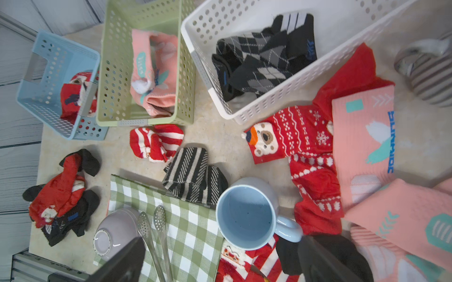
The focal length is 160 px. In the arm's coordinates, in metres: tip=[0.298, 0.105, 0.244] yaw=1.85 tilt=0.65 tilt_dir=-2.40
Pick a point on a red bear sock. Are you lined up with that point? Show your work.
Red bear sock: at (273, 139)
Going straight down, the gripper lands at: (260, 191)
Gap right in the image ~ 0.026 m
Gap up in the image ~ 0.091 m
Image right, in the arm's axes = (cos(yaw), sin(yaw)) = (cos(1.85), sin(1.85)) = (-0.276, 0.961)
Image up, in the arm's axes = (-sin(yaw), cos(yaw)) = (-0.961, -0.276)
Move = gap right * image right + gap up * image up = 0.026 * (-0.276, 0.961) + 0.091 * (-0.961, -0.276) = (-0.095, 0.000) m
New position = tip + move = (0.298, 0.105) + (-0.095, 0.000) = (0.203, 0.105) m
Distance to move = sqrt((-0.095)**2 + 0.000**2) = 0.095 m
Lined up (within 0.02 m)? 0.095 >= 0.02, so no
